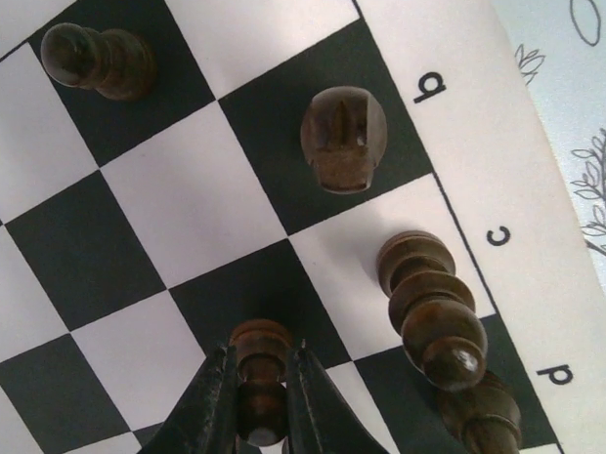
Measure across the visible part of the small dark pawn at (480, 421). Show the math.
Real size ≈ 1.6 cm
Opposite edges: (451, 434), (518, 406)
Apparent size = √((518 - 451)² + (434 - 406)²) = 73 px
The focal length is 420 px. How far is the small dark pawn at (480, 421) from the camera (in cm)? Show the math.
Depth = focal length · real size / apparent size = 420 · 1.6 / 73 = 9.2 cm
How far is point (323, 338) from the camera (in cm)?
11.0
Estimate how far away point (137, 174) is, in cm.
10.9
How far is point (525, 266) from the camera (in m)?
0.095
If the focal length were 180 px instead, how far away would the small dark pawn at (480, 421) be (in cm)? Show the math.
Depth = focal length · real size / apparent size = 180 · 1.6 / 73 = 3.9 cm
